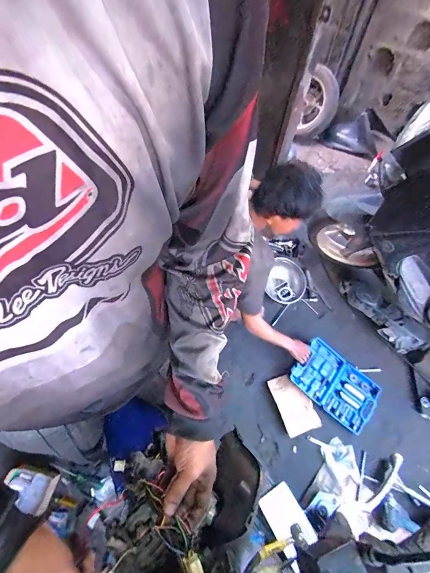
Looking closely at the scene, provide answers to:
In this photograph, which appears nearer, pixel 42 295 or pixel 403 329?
pixel 42 295

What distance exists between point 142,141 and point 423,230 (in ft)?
3.534

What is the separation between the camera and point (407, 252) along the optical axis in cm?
109.4

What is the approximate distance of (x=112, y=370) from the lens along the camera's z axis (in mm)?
323

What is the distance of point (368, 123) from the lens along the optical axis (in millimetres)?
2253

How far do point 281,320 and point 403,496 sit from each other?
2.846 feet

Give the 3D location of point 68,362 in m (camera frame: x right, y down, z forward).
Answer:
(-0.125, 0.065, 0.255)

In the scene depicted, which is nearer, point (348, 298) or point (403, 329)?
point (403, 329)

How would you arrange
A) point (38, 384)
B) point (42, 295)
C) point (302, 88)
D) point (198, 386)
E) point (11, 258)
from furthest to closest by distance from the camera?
1. point (302, 88)
2. point (198, 386)
3. point (38, 384)
4. point (42, 295)
5. point (11, 258)

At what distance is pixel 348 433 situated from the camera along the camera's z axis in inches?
50.62

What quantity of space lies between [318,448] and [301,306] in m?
0.672

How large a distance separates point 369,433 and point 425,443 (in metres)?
0.212

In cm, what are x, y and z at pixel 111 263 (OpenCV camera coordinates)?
(-7.1, -1.6, 20.6)

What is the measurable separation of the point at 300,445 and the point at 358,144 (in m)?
2.159

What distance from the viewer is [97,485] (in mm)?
1146

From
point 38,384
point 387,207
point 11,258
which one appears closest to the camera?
point 11,258

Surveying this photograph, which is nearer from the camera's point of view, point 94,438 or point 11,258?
point 11,258

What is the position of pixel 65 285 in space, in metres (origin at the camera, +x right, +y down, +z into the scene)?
(-0.101, 0.000, 0.203)

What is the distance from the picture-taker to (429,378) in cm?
134.4

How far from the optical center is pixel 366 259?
5.267ft

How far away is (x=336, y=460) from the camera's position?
1.244 m

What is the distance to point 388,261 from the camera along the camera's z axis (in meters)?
1.209

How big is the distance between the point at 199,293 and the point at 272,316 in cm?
124.4
